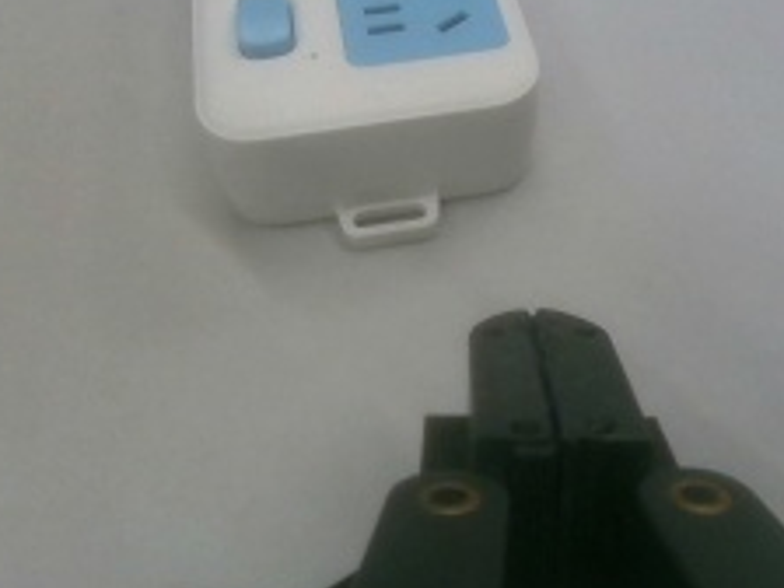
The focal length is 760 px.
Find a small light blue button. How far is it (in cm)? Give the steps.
Position in the image: (260, 15)
Edge pixels: (236, 28), (291, 20)
Apparent size = √((291 - 236)² + (28 - 20)²) = 56 px
True size ≈ 1.2 cm
Distance = focal length · true size / apparent size = 760 · 1.2 / 56 = 16.3 cm
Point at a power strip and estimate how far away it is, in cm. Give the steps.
Position in the image: (365, 57)
Edge pixels: (197, 73), (537, 73)
Apparent size = 537 - 197 = 340 px
True size ≈ 6.9 cm
Distance = focal length · true size / apparent size = 760 · 6.9 / 340 = 15.4 cm
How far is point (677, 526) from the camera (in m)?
0.067
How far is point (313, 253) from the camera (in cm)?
16.8
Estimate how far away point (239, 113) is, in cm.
14.9
